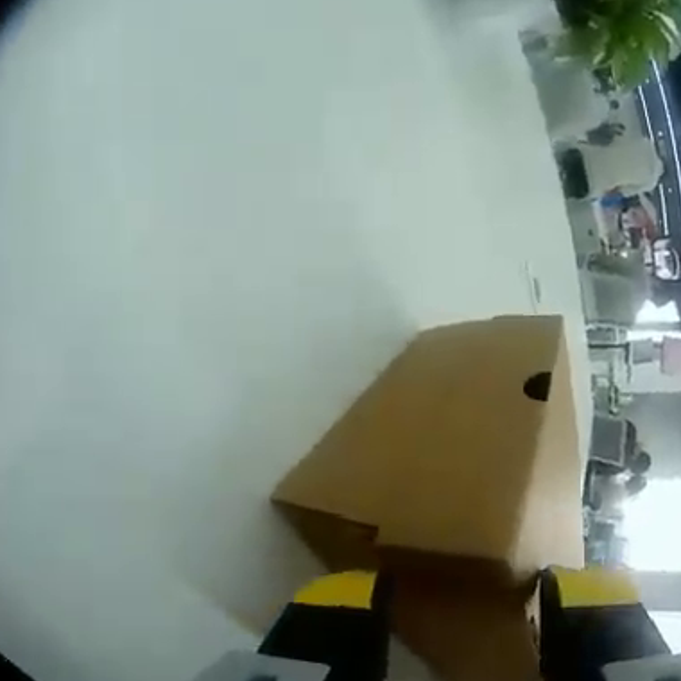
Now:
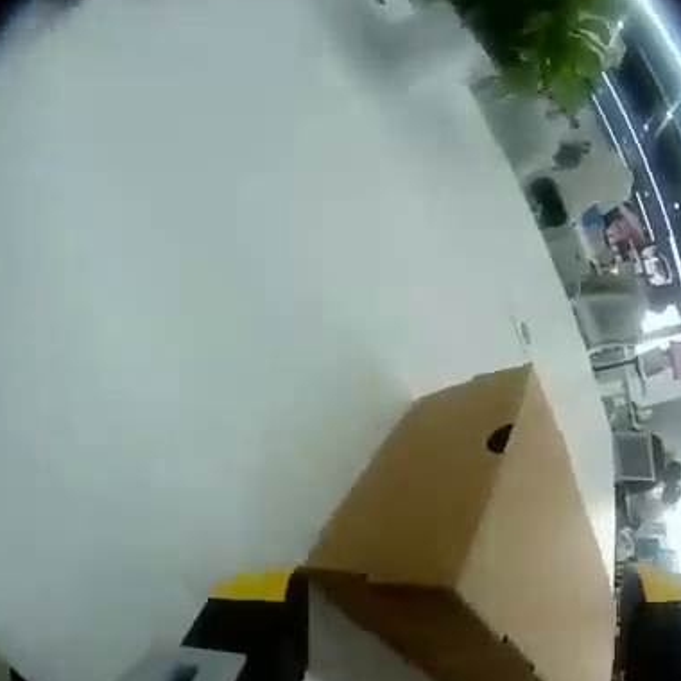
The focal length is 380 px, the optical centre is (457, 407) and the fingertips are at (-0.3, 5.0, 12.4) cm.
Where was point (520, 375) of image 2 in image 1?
[553, 325]
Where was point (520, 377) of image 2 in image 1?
[553, 327]
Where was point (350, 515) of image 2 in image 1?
[338, 445]
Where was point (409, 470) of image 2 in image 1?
[416, 403]
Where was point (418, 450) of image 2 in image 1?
[432, 382]
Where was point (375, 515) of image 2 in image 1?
[373, 449]
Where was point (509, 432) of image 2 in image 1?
[549, 381]
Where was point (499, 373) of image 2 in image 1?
[527, 318]
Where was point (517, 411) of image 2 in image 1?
[553, 361]
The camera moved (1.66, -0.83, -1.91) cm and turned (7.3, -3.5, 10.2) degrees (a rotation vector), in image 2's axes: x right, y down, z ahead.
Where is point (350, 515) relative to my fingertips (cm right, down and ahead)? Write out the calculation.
Match in image 1: (338, 445)
Lens distortion: too large to triangulate
Estimated depth ≈ 17.9 cm
Right of the camera ≈ -5.4 cm
Down from the camera ≈ 5.4 cm
From the fingertips = (right, down, depth) - fingertips = (-5.4, 5.4, 17.9) - (-0.3, 5.0, 12.4) = (-5.1, 0.4, 5.5) cm
Would closing now pinch that exact spot? no
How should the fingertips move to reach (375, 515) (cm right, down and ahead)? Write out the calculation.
Match in image 1: (373, 449)
Lens distortion: too large to triangulate
Estimated depth ≈ 16.9 cm
Right of the camera ≈ -3.8 cm
Down from the camera ≈ 5.0 cm
From the fingertips = (right, down, depth) - fingertips = (-3.8, 5.0, 16.9) - (-0.3, 5.0, 12.4) = (-3.5, 0.0, 4.5) cm
Would closing now pinch that exact spot? no
